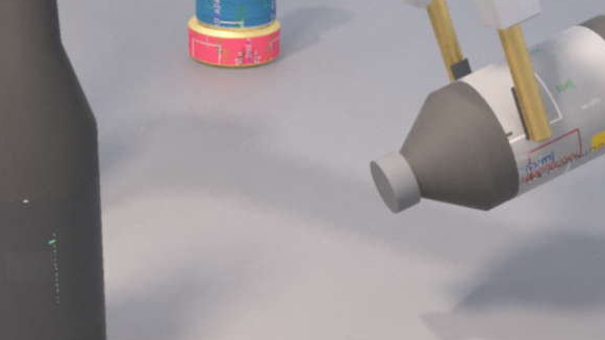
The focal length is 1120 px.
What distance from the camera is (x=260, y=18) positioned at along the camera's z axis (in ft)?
3.267

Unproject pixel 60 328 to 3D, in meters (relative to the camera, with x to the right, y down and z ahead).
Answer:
(-0.111, 0.073, 0.516)

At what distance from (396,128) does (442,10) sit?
29.3 centimetres

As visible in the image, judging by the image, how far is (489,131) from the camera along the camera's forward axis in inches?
21.74

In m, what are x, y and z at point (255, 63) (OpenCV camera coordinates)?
(-0.042, -0.096, 1.009)

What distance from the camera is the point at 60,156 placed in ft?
1.586

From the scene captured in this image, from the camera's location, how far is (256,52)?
39.58 inches

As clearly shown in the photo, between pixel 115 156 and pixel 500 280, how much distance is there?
30.6cm

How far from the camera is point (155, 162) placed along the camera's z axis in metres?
0.812

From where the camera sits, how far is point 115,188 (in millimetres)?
769

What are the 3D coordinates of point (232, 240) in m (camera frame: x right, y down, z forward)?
(-0.044, 0.045, 0.705)

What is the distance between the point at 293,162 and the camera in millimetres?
820

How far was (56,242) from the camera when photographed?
1.634 ft

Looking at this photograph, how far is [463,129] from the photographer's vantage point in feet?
1.817
